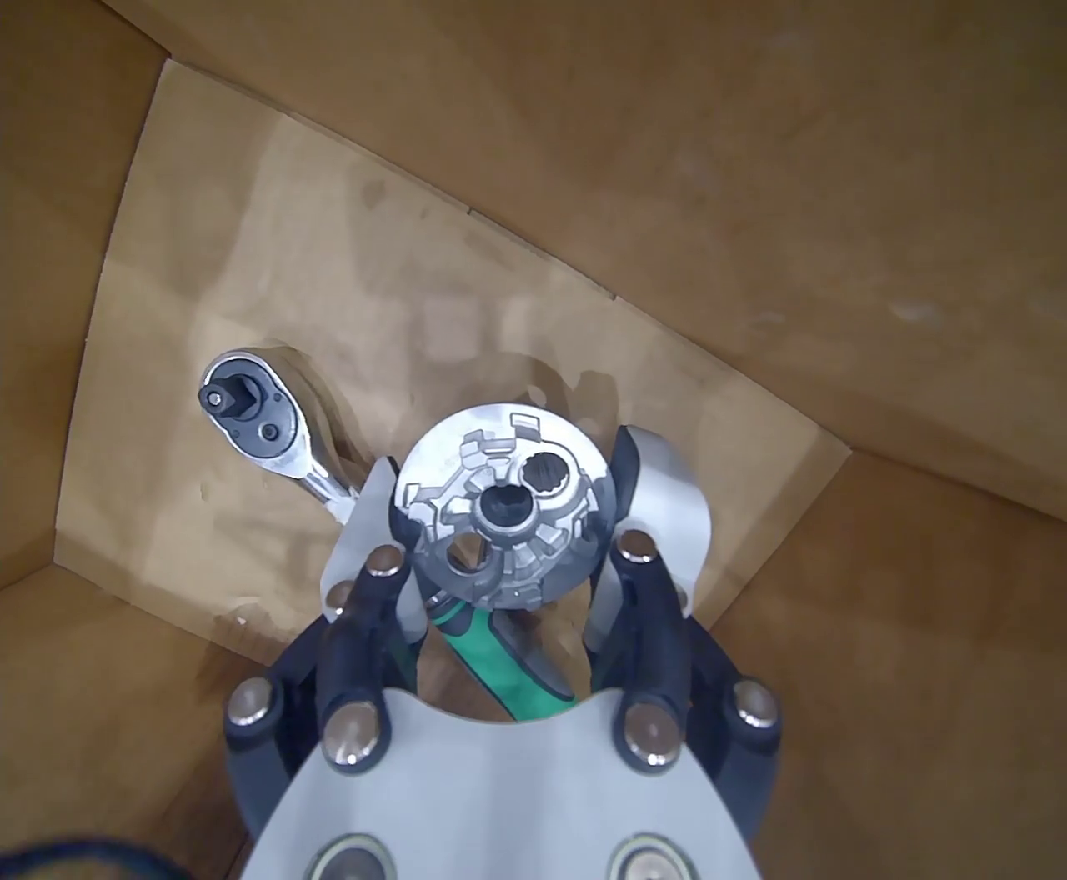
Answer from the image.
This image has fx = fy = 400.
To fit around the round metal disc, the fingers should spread 5.2 cm.
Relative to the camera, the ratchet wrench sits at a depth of 13.1 cm.
